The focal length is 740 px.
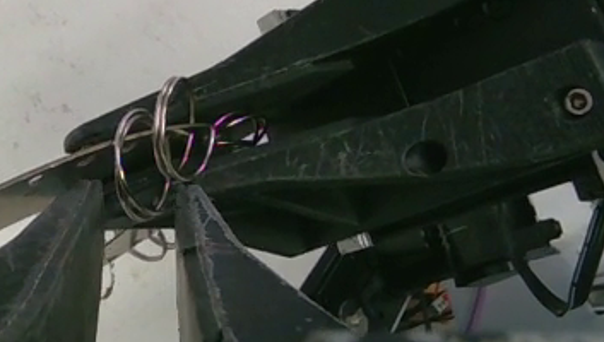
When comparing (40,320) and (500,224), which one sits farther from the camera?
(500,224)

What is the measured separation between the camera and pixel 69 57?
1.577 ft

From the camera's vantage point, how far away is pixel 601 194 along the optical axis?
196mm

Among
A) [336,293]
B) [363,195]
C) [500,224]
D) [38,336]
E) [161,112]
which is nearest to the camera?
[38,336]

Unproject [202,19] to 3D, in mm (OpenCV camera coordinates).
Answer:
(-82, -123, 594)

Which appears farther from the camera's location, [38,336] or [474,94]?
[474,94]

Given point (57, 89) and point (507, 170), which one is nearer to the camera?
point (507, 170)

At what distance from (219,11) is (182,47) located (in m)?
0.067

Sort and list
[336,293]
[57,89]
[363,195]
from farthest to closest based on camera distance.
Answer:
[336,293]
[57,89]
[363,195]

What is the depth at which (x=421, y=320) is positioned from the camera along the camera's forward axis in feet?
2.160

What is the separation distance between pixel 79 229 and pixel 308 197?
9.6 cm

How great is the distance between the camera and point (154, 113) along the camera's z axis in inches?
6.63

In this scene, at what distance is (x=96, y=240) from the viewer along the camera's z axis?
0.409 feet

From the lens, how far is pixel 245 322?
3.19 inches

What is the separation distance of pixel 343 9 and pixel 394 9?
0.47 inches

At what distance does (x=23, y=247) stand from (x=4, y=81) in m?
0.371

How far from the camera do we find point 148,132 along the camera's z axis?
0.546 feet

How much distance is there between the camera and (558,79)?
0.172 m

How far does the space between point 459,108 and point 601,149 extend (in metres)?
0.036

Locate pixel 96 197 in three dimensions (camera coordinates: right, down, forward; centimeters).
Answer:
(-3.7, 0.5, 13.0)

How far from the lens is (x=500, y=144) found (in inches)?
6.92

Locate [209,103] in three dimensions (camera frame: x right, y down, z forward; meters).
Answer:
(-0.022, -0.016, 0.175)

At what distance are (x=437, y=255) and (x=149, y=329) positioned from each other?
23.9 centimetres
